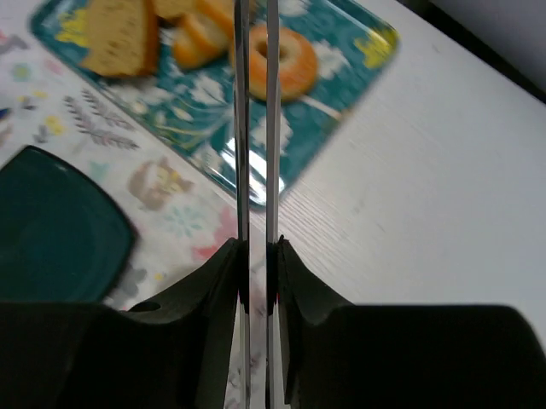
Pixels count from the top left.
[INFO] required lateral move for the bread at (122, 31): left
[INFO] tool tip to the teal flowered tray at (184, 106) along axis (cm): 25.6
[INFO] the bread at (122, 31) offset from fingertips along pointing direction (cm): 29.9
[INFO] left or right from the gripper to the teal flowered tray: left
